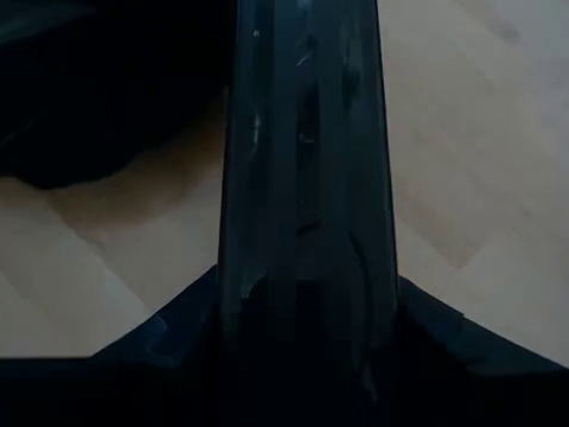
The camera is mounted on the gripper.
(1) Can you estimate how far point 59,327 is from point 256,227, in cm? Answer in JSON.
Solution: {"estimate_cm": 17}
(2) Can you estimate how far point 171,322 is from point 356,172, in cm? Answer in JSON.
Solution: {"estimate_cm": 5}
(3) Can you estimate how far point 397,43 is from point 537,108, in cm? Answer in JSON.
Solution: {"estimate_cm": 9}
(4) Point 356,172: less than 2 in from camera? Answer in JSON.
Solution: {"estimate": false}
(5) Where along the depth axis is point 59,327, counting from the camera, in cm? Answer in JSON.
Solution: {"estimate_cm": 20}
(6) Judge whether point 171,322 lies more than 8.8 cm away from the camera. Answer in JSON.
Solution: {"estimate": false}
